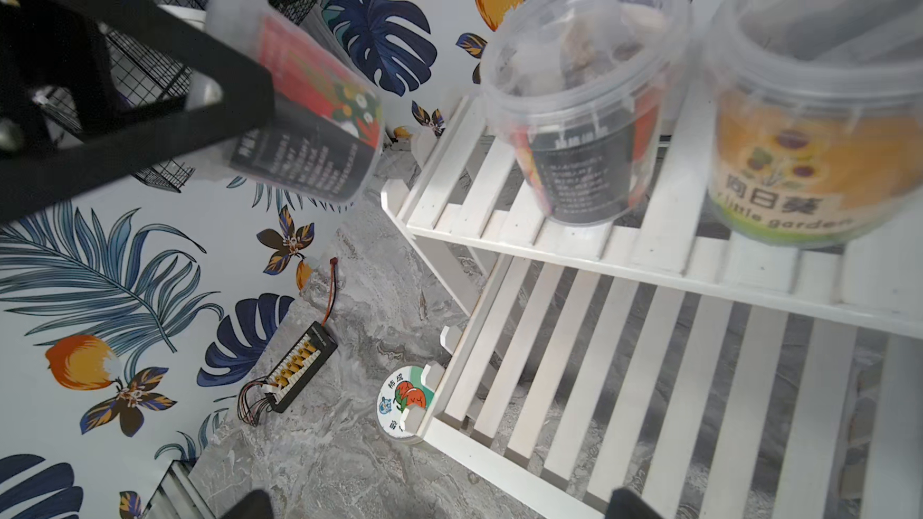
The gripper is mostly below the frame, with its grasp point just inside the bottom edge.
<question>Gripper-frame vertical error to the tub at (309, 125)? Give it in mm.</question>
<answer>It's 86 mm up in the gripper's frame.</answer>
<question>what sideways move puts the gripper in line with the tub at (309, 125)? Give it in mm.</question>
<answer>53 mm left, roughly.</answer>
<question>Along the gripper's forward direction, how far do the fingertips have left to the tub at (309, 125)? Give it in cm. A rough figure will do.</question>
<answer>I'd say 9 cm.</answer>
